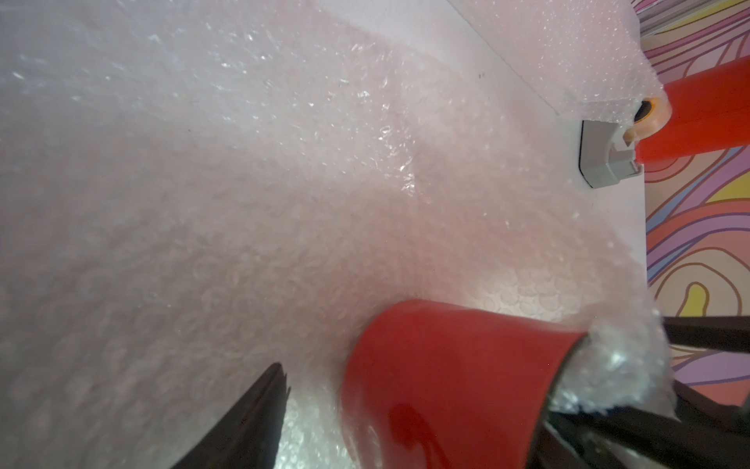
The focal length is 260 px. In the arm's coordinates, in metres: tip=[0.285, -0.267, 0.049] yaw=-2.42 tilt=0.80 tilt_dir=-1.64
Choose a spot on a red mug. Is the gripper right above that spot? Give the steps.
Red mug: at (446, 366)
Where the gripper would land: (333, 351)
Gap right in the picture ≈ 0.015 m
Gap up in the picture ≈ 0.007 m (measured parallel to the ground, though from here the point appears below the landing spot)
Picture right, in the arm's axes = (cos(yaw), sin(yaw)) = (cos(-2.42), sin(-2.42)) = (-0.751, -0.661)
Picture up, in the arm's axes = (-sin(yaw), cos(yaw)) = (0.661, -0.751)
Move = gap right * picture right + gap up * picture up = 0.015 * (-0.751, -0.661) + 0.007 * (0.661, -0.751) = (-0.007, -0.015) m
Target = tip + move = (0.285, -0.267) + (-0.007, -0.015) = (0.278, -0.282) m
Length of the move = sqrt((-0.007)^2 + (-0.015)^2) = 0.017 m
Lined up (within 0.02 m)? 0.017 < 0.02, so yes
